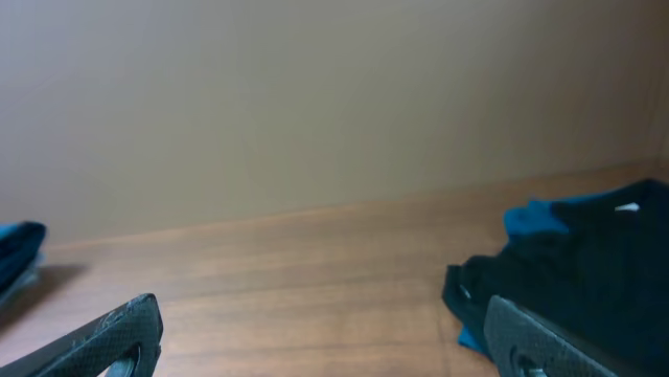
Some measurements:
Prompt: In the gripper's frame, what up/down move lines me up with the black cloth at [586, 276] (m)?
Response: 0.150 metres down

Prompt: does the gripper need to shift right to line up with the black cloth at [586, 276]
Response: yes

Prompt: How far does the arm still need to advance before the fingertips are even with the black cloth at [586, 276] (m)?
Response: 0.199 metres

